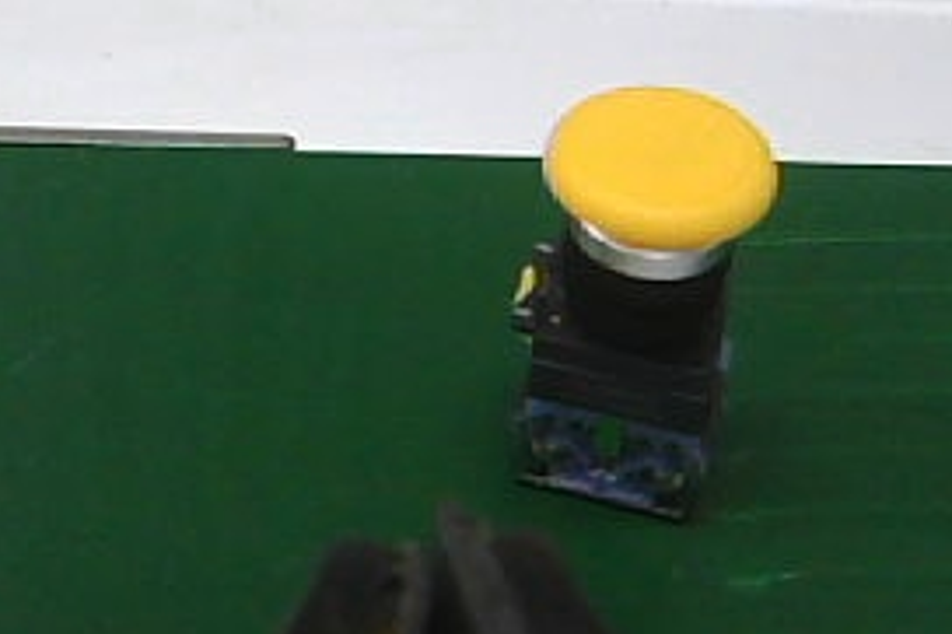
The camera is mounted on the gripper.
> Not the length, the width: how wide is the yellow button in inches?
about 1.5 inches
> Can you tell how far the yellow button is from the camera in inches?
about 11.1 inches
